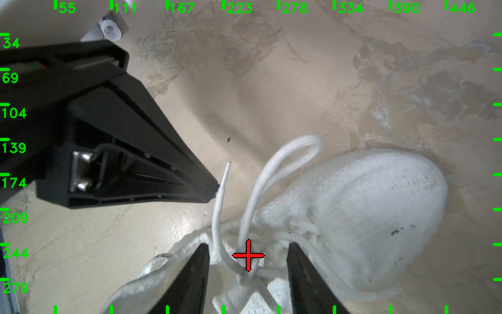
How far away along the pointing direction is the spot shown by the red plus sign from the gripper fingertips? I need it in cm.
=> Approximately 1.0 cm.
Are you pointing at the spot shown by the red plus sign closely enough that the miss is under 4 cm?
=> Yes.
